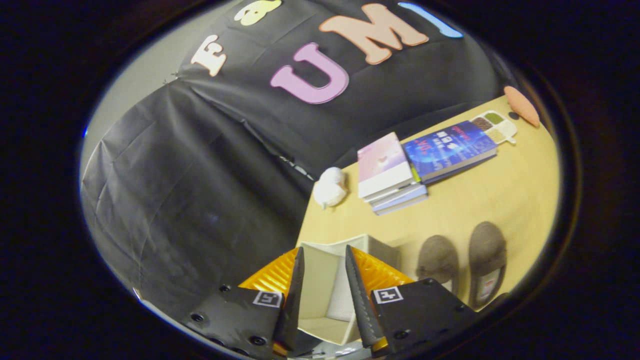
(1) please estimate depth for the spot at pixel column 233, row 248
Solution: The depth is 24 inches.
(2) Is the camera closer to the spot at pixel column 264, row 190 than to the spot at pixel column 317, row 109?
Solution: No.
(3) What is the Euclidean distance between the spot at pixel column 445, row 165 and the spot at pixel column 408, row 185?
Solution: I'd say 5 inches.
